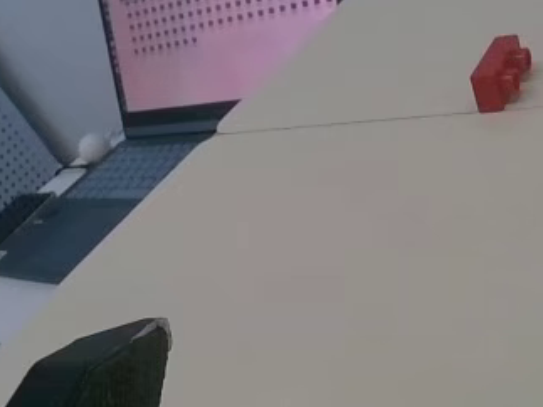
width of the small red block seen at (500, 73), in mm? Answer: 22 millimeters
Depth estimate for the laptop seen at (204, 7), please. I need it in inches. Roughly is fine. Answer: 33 inches
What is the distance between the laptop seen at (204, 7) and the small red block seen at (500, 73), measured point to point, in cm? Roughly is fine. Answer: 65 centimeters
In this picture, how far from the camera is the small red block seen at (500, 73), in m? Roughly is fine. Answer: 0.29 meters
